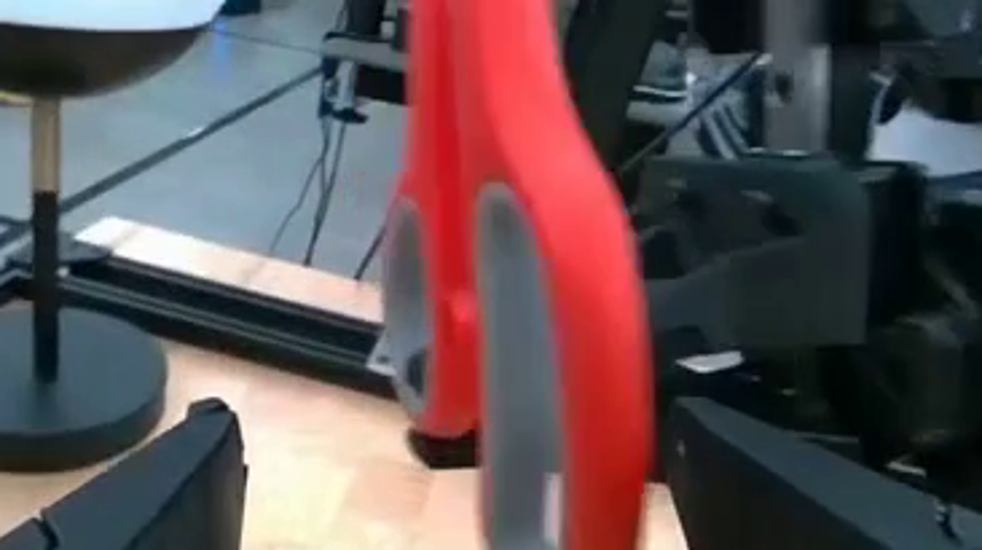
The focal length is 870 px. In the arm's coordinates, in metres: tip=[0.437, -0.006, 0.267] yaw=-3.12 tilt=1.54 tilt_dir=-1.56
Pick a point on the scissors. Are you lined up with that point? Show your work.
Scissors: pixel (524, 296)
Going straight down, the gripper lands at: (452, 428)
Error right in the image ≈ 0.005 m
Error up in the image ≈ 0.000 m
Image right, in the arm's axes = (cos(yaw), sin(yaw)) = (cos(-3.12), sin(-3.12)) = (-1.000, -0.022)
Image up, in the arm's axes = (-sin(yaw), cos(yaw)) = (0.022, -1.000)
Move = error right * image right + error up * image up = 0.005 * (-1.000, -0.022) + 0.000 * (0.022, -1.000) = (-0.005, 0.000) m
Target = tip + move = (0.437, -0.006) + (-0.005, 0.000) = (0.432, -0.006) m
Distance to move = sqrt((-0.005)^2 + 0.000^2) = 0.005 m
Lined up (within 0.02 m)? 0.005 < 0.02, so yes
